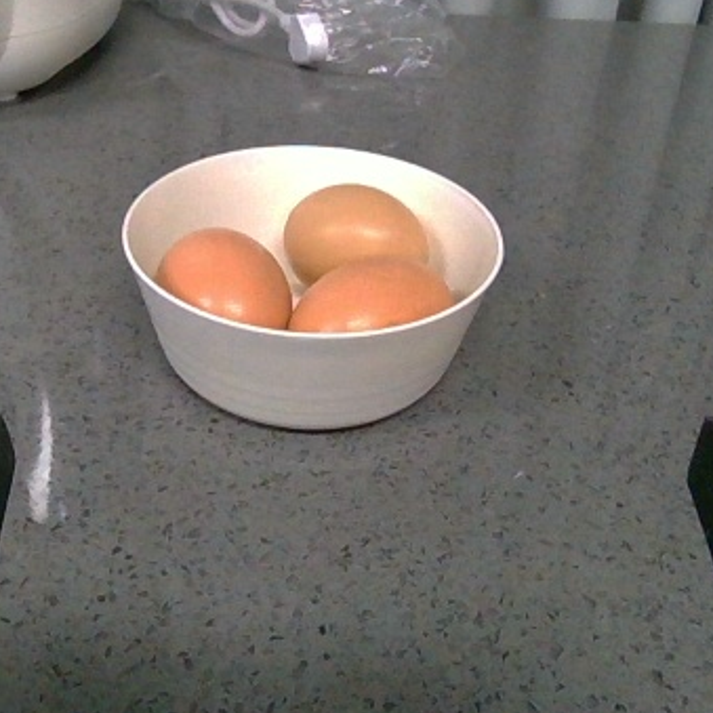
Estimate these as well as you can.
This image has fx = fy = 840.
Weighing the egg seen at 217,270 against the white bowl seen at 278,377, the one closer to the hand is the white bowl.
